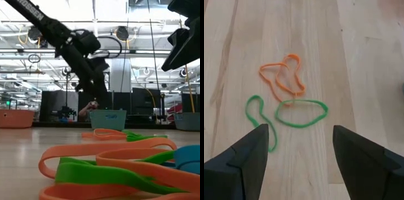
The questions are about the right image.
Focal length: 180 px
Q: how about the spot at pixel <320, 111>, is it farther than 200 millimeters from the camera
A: yes
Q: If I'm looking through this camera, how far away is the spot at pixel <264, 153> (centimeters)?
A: about 9.3 centimeters
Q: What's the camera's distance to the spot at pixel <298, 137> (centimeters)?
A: about 23.4 centimeters
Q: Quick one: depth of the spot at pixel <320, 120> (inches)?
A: about 10.0 inches
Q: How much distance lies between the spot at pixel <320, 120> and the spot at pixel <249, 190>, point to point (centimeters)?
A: about 18.9 centimeters
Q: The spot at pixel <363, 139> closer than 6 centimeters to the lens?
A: no
